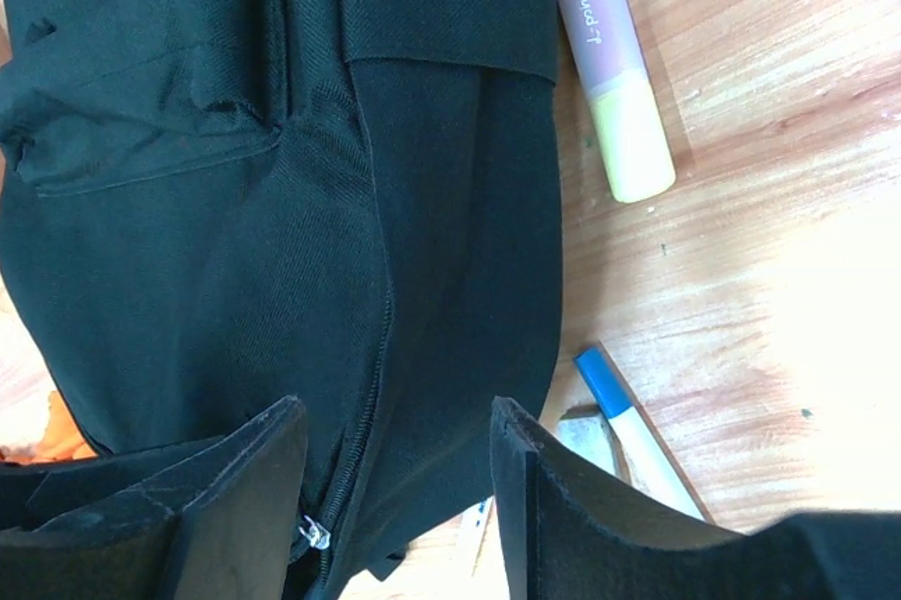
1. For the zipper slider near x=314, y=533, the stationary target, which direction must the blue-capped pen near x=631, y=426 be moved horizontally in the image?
Left
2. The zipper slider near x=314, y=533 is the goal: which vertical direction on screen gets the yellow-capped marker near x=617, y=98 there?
Down
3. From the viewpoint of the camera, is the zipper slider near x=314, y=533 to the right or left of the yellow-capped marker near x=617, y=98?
Left
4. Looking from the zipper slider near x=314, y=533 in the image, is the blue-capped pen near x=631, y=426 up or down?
Up
